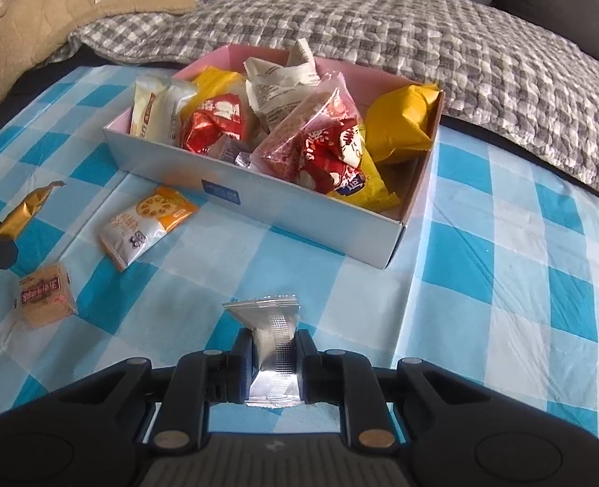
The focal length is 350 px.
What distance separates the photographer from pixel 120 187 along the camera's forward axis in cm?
27.6

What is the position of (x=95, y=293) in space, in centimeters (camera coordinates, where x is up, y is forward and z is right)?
(-3.4, 21.2, -14.3)

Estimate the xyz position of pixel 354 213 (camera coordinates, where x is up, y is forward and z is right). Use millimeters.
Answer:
(18, 200, 32)

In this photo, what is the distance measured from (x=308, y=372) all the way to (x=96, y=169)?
30.1 cm

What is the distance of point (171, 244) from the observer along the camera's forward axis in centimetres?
23.3

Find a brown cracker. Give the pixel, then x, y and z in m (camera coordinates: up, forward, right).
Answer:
(42, 296), at (-0.035, 0.188, -0.175)

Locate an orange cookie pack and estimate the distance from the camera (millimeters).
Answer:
(146, 224), 234 millimeters

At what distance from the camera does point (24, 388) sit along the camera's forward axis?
0.162m

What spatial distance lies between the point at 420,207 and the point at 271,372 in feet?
0.621

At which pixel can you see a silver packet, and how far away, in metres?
(273, 337), 0.130 metres

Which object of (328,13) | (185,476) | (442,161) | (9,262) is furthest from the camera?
(328,13)

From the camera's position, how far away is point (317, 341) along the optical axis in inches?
7.65

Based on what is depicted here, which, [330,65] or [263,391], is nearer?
[263,391]

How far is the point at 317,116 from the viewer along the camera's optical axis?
0.737ft

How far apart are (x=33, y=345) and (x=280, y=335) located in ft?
0.615

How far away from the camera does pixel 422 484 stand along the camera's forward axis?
42 millimetres

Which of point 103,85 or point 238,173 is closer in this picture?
point 238,173

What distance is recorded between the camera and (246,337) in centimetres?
12.1

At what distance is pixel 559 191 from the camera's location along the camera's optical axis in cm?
29.4

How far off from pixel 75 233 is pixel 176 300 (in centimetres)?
12.3
